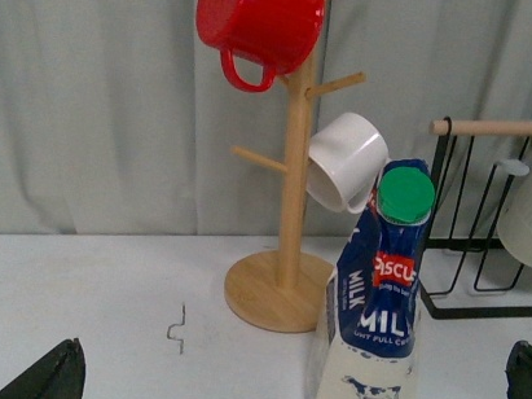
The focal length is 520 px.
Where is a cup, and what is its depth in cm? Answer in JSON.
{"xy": [260, 11], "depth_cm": 33.6}
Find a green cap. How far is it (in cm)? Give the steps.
Pixel: (404, 189)
Edge pixels: (378, 195), (434, 195)
Size in the image = 434 - 378 = 56 px
True size: about 2.9 cm
Distance = focal length * true size / size in the image = 520 * 2.9 / 56 = 26.9 cm
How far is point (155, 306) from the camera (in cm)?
50.9
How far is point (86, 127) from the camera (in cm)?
51.5
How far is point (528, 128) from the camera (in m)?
0.48
